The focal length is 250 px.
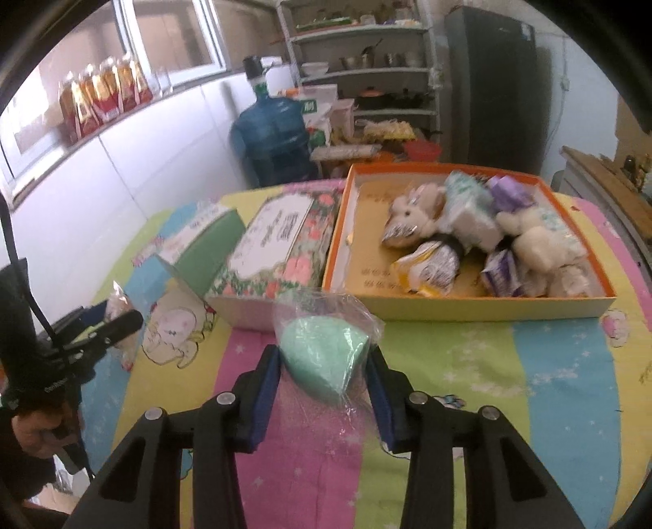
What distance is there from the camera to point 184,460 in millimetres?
148

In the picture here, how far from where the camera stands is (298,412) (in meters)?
0.126

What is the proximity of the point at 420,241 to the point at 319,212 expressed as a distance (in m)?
0.096

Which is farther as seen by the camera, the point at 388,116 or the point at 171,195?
the point at 388,116

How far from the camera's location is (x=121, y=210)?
0.410 meters

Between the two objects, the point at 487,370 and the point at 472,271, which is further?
the point at 472,271

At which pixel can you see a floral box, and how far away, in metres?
(281, 240), 0.198 metres

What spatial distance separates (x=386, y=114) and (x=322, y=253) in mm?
1870

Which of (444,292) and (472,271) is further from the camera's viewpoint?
(472,271)

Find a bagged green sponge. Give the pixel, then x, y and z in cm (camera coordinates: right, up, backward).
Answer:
(322, 358), at (0.0, -3.2, -10.4)

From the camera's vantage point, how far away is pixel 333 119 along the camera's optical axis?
1119mm

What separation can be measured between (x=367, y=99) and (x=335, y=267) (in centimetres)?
187.4

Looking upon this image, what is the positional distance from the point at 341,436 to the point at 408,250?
0.181 m

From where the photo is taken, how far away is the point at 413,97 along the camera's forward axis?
1.371 m

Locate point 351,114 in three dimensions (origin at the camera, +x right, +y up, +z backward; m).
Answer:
(0.163, 0.967, -1.174)

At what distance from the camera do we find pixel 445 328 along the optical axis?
0.182 m

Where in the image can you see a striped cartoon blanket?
(550, 366)

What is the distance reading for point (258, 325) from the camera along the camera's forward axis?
20.5 centimetres

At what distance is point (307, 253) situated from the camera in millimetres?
191

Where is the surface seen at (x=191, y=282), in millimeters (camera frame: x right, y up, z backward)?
(-132, 2, -227)
